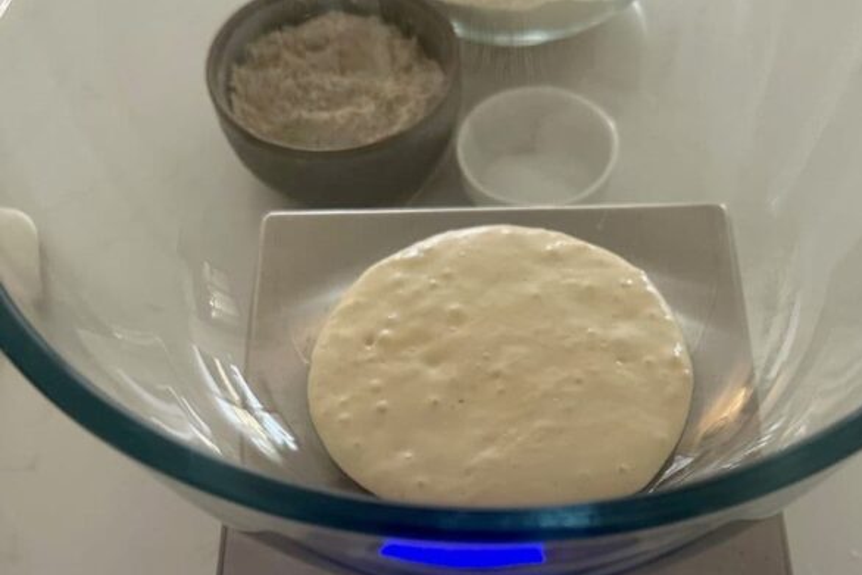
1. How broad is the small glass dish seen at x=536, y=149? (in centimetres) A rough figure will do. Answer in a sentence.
Width-wise, the small glass dish seen at x=536, y=149 comes in at 6 cm.
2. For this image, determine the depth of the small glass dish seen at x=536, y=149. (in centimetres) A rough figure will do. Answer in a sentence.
The camera depth at the small glass dish seen at x=536, y=149 is 64 cm.
